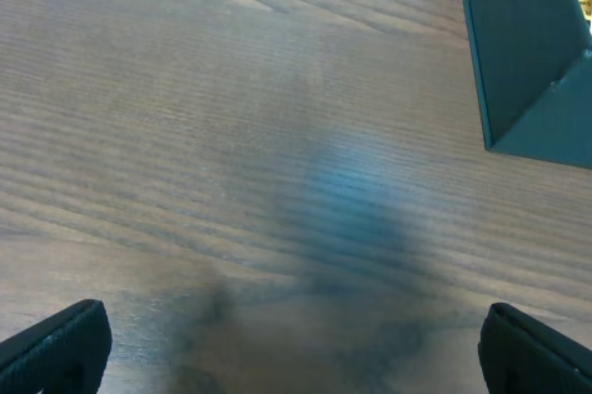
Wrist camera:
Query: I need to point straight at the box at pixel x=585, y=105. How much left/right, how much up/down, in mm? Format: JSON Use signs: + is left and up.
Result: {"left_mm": -143, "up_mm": 19}
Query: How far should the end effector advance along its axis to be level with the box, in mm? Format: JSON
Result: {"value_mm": 121}
